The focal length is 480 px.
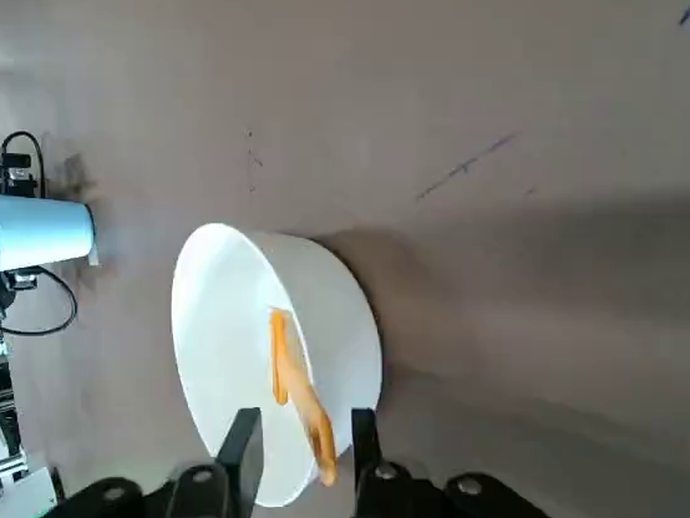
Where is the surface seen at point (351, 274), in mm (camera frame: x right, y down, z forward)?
(3, 7, 202)

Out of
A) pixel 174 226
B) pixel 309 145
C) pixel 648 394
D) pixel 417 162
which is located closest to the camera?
pixel 648 394

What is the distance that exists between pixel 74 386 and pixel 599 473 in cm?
73.2

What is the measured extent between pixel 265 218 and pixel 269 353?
0.070m

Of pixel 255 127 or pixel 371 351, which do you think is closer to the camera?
pixel 371 351

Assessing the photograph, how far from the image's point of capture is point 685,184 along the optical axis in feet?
0.382

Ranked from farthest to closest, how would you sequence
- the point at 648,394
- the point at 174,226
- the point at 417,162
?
the point at 174,226
the point at 417,162
the point at 648,394

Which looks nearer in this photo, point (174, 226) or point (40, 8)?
point (174, 226)

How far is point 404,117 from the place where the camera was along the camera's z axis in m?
0.177

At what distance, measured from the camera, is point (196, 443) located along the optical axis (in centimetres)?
36.7

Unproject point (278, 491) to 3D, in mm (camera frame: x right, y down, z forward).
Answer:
(-26, 91, 187)

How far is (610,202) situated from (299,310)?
3.85 inches

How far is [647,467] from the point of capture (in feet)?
0.429

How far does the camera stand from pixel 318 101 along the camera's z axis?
0.211m

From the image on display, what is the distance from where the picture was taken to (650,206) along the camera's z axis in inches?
4.82

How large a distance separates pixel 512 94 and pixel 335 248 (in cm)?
9.9

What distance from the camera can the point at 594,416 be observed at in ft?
0.458

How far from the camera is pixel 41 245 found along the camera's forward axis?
0.463m

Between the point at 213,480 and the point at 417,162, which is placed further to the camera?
the point at 417,162

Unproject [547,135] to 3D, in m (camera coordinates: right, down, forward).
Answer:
(0.058, -0.036, 0.139)

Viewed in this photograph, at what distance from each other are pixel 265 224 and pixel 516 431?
156mm

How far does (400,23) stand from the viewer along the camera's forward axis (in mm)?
172

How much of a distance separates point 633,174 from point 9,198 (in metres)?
0.517
